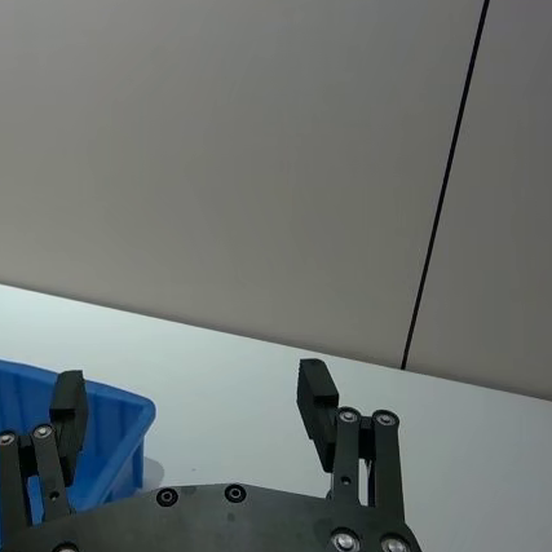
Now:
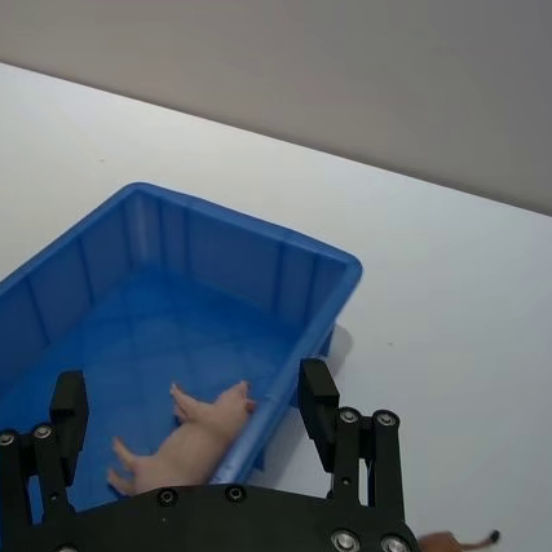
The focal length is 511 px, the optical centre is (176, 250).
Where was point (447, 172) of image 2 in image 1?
[236, 323]
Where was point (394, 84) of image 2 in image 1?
[186, 260]
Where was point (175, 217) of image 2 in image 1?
[8, 384]
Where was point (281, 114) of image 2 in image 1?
[105, 286]
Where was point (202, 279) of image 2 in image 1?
hidden
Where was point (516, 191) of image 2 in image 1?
[285, 333]
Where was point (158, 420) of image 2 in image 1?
out of view
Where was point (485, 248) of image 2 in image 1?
[264, 381]
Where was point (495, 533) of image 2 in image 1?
out of view
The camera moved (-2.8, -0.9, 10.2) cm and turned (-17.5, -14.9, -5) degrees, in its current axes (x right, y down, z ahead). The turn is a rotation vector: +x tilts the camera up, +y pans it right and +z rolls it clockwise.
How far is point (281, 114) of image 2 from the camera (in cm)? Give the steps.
In image 1: (105, 286)
Lens distortion: small
Corrected for the turn = (105, 286) rotated by (17.5, 14.9, 5) degrees = (244, 126)
Shift in x = 244 − 281 = -37 px
Pixels from centre = 244 − 176 = 68 px
Depth = (focal length × move right − pixels from centre × move ahead) ÷ shift = (511 × (-2.8) − 68 × 10.2) ÷ (-37) = (-1430.8 − 693.6) ÷ (-37) = -2124.4 ÷ (-37) = 57.4 cm
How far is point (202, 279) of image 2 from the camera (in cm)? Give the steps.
In image 1: hidden, so can't triangulate
Depth by eye ≈ 39.4 cm
